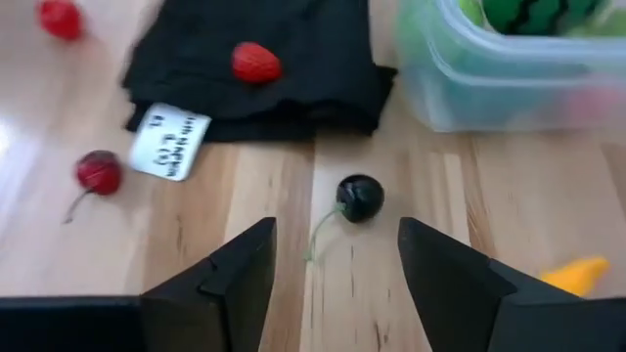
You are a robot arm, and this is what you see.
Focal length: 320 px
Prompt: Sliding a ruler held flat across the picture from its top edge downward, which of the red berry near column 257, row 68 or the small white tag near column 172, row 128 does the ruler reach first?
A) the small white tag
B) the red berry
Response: B

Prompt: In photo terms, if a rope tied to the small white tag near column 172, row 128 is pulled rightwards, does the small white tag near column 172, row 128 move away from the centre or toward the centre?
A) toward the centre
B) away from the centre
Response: A

